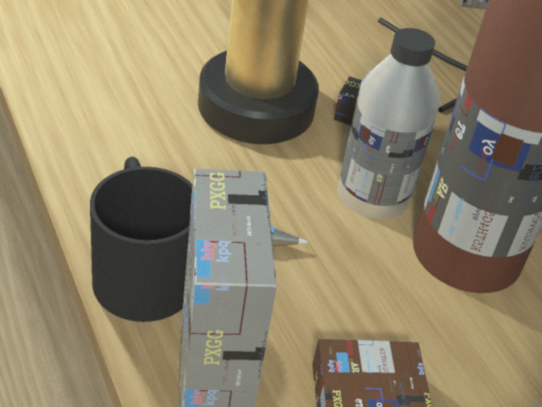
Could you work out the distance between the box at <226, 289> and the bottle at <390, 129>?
274 mm
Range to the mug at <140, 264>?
581 mm
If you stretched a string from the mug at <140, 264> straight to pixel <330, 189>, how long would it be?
217 mm
